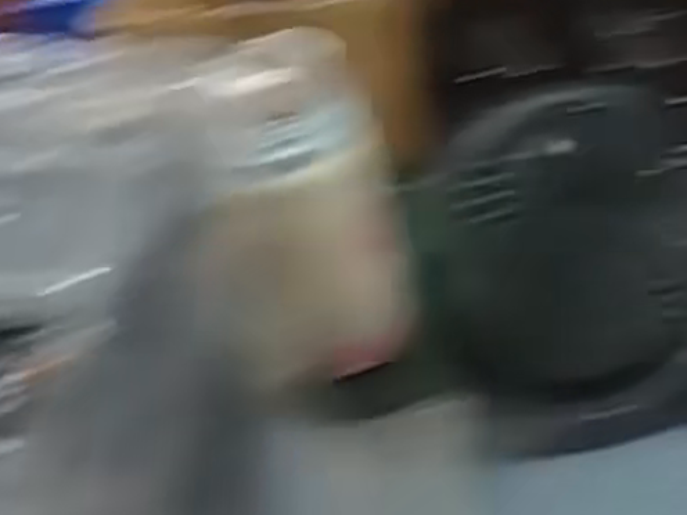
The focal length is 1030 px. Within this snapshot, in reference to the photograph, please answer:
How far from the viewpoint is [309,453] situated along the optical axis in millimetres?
542

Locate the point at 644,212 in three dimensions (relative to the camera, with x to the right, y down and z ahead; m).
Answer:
(0.151, -0.022, 0.500)

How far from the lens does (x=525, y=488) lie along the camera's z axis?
1.734ft

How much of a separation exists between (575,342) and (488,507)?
9.2 cm

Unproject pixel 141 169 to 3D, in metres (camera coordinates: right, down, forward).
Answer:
(-0.078, -0.035, 0.413)

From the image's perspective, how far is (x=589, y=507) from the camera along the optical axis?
0.514 m

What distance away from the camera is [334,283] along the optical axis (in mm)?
555

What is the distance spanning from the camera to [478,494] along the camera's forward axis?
530mm

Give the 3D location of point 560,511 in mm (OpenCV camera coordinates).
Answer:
(108, 125, 517)

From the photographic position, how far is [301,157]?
0.523 metres

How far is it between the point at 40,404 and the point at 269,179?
207mm

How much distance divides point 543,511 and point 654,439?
0.219 ft

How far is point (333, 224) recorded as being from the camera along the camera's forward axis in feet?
1.776

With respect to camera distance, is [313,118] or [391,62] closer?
[313,118]

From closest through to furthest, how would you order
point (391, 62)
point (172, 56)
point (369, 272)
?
point (172, 56) → point (369, 272) → point (391, 62)

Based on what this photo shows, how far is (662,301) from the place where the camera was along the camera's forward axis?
1.656 feet

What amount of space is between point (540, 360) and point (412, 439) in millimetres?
79

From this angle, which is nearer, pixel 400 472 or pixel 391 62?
pixel 400 472

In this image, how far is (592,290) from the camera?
515 millimetres

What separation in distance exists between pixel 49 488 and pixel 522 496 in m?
0.263

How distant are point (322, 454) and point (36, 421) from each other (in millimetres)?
229

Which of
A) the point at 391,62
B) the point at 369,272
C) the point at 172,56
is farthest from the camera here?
the point at 391,62
